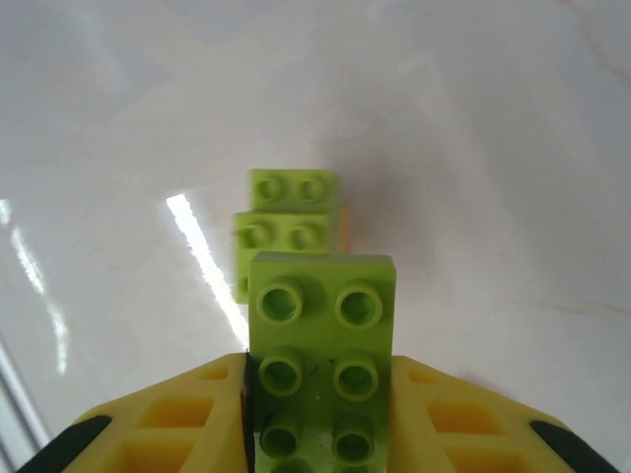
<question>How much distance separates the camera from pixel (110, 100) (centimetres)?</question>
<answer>24.1</answer>
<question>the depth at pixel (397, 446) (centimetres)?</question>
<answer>6.7</answer>
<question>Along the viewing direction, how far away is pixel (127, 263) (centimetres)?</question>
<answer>25.1</answer>
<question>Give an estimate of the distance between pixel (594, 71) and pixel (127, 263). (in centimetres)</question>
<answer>28.5</answer>
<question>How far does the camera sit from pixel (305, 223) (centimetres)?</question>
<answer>14.2</answer>
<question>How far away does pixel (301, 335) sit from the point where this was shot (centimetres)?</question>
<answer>8.4</answer>
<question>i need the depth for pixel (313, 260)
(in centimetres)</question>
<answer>8.4</answer>
